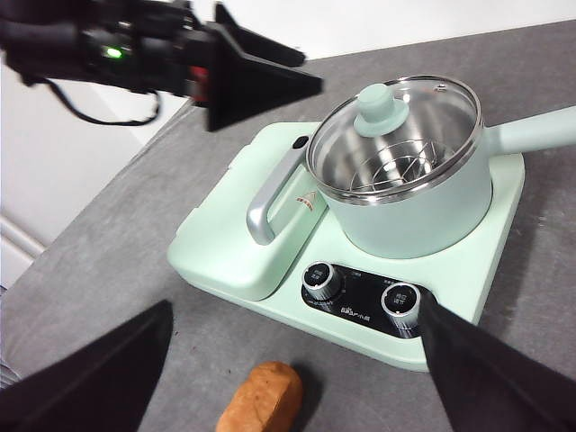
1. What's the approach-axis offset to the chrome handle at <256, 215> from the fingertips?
approximately 11.0 inches
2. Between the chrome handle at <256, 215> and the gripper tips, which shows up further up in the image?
the chrome handle at <256, 215>
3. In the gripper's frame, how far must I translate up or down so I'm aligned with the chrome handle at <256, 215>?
down by 3.0 inches
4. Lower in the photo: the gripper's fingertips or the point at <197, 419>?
the point at <197, 419>
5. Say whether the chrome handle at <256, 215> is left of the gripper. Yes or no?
yes
